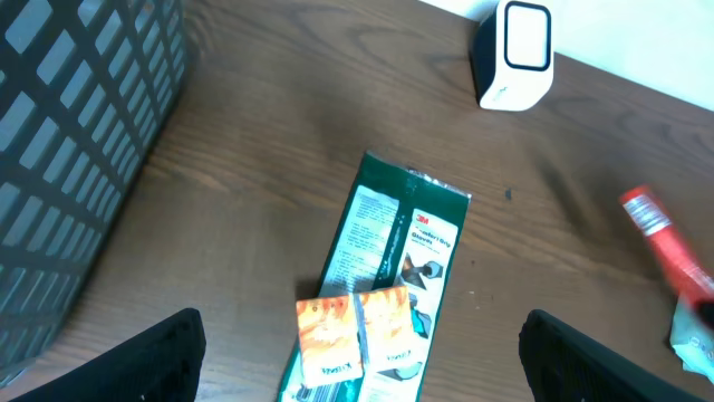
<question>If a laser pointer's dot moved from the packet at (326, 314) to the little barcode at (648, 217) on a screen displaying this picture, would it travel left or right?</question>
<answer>Right</answer>
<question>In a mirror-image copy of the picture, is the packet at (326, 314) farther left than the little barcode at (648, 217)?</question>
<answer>No</answer>
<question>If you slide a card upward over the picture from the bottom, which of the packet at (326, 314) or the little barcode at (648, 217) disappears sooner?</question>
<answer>The packet</answer>
